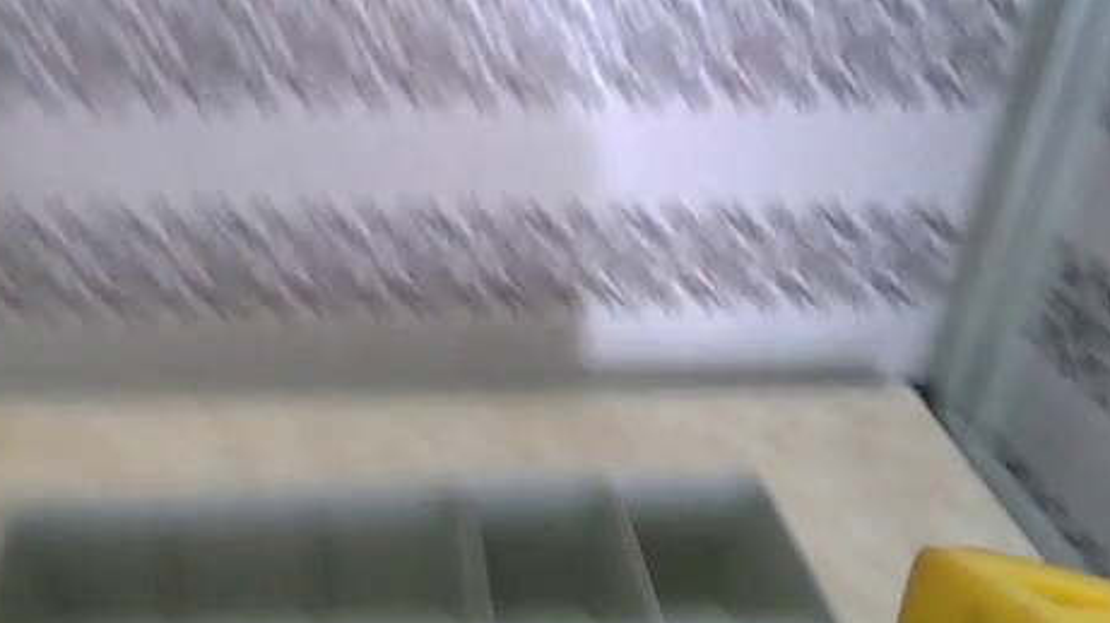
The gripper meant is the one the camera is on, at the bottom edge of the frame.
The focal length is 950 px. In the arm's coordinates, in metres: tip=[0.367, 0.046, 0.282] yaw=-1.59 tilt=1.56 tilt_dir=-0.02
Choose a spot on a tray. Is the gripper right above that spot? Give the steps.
Tray: at (477, 576)
Spot straight below the gripper: below the picture
Offset right in the picture ≈ 0.016 m
Offset up in the picture ≈ 0.184 m
Picture right, in the arm's axes = (cos(yaw), sin(yaw)) = (cos(-1.59), sin(-1.59)) = (-0.019, -1.000)
Picture up, in the arm's axes = (-sin(yaw), cos(yaw)) = (1.000, -0.019)
Move = offset right × picture right + offset up × picture up = 0.016 × (-0.019, -1.000) + 0.184 × (1.000, -0.019) = (0.184, -0.019) m
New position = tip + move = (0.367, 0.046) + (0.184, -0.019) = (0.551, 0.027) m
Length of the move = √(0.184² + (-0.019)²) = 0.185 m
Lined up (within 0.02 m)? 0.185 ≥ 0.02, so no
